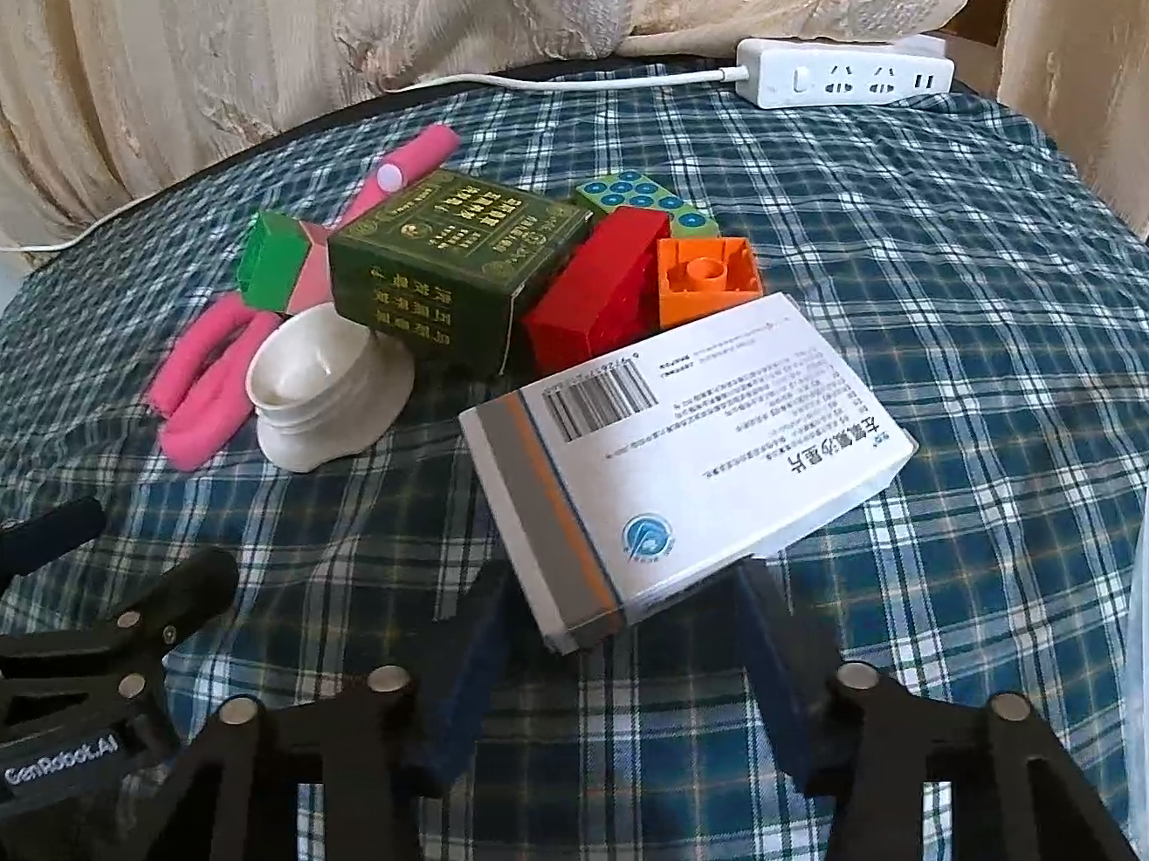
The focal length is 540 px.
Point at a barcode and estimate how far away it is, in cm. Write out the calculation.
Location: (587, 405)
Opposite edges: (554, 417), (644, 381)
Span in pixels = sqrt((644 - 554)^2 + (417 - 381)^2) = 97 px
Actual span: about 2.5 cm
Distance = focal length * actual span / span in pixels = 540 * 2.5 / 97 = 13.9 cm
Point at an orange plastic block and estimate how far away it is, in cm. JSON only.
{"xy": [703, 275], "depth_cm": 16.5}
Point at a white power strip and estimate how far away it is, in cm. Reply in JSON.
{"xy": [790, 74], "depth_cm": 27.9}
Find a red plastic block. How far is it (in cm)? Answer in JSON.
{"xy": [602, 306], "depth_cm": 14.4}
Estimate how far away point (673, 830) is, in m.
0.095
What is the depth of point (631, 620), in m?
0.115
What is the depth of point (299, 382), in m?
0.166
